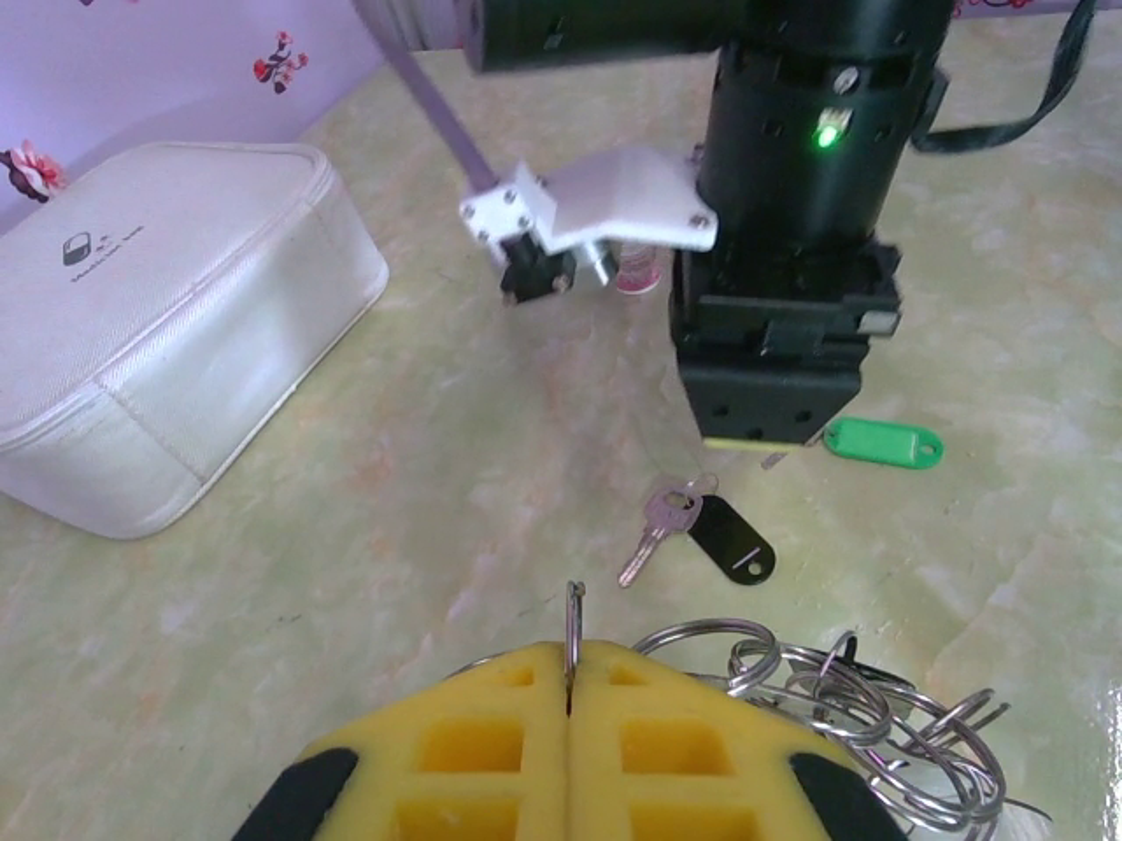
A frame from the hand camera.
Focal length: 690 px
I need the green-tagged key located at (x=882, y=442) at the white case located at (x=177, y=289). Do I move it left or right in the picture?
left
The dark-tagged key located at (x=723, y=533) is where the white case located at (x=177, y=289) has to end up. Which way does it move, left or right?
right
Would a 4.3 centimetres gap between the fingers be wide enough for the dark-tagged key located at (x=723, y=533)?
Yes
Is the white case located at (x=177, y=289) down or up from the green-tagged key located at (x=882, y=442) as it appears in the image?
up
